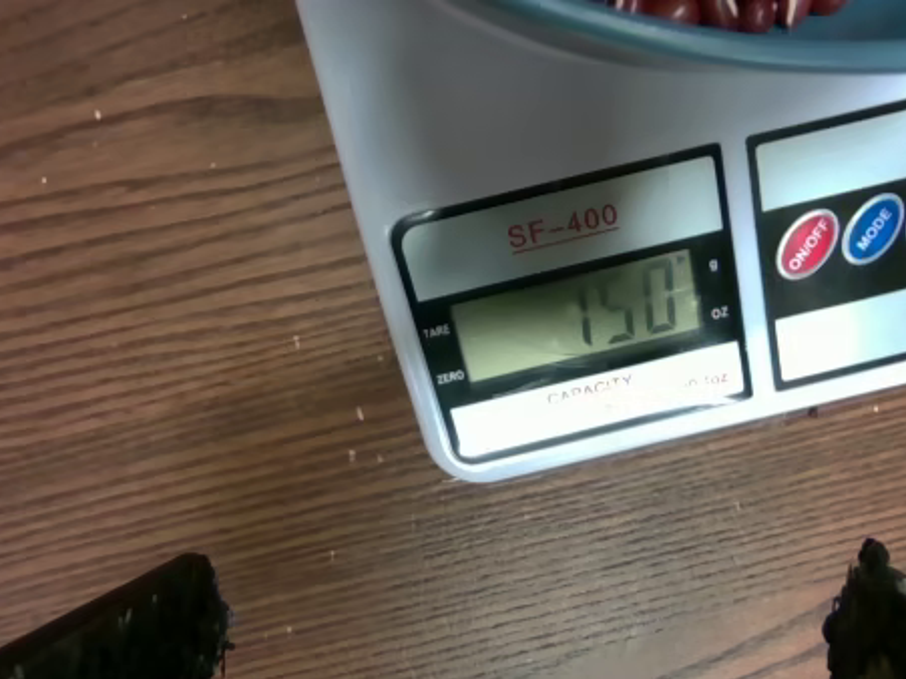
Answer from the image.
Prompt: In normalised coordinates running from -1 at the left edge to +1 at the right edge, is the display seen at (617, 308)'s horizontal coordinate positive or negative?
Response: Positive.

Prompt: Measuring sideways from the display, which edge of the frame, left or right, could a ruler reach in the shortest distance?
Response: Right.

